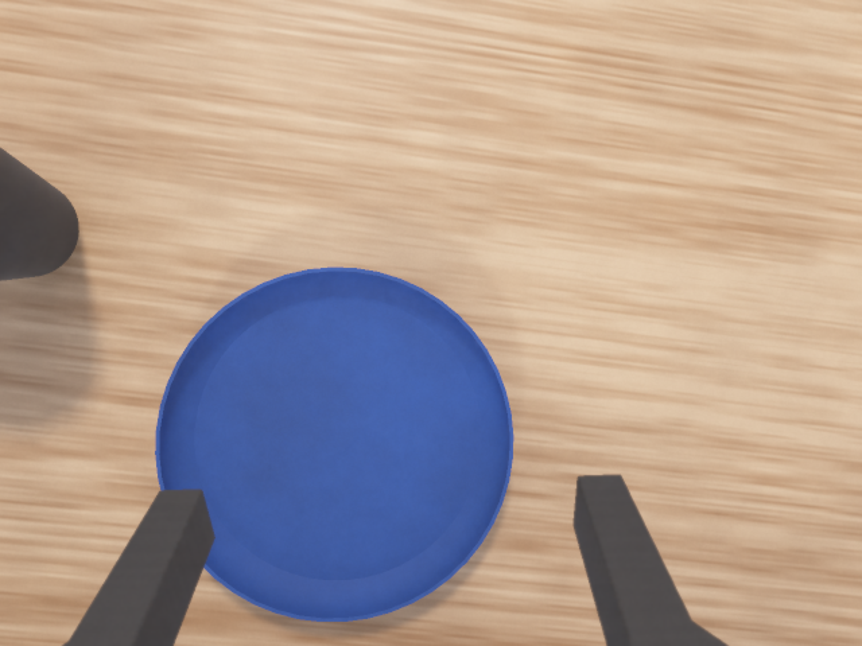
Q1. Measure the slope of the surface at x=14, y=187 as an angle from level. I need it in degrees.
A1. About 83 degrees

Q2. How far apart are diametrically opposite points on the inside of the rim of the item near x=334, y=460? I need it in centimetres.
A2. About 14.8cm

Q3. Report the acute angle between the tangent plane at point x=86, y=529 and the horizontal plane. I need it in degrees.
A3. About 0 degrees

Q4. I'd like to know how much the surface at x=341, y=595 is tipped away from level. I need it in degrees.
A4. About 43 degrees

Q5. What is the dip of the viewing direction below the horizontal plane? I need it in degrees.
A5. About 86 degrees

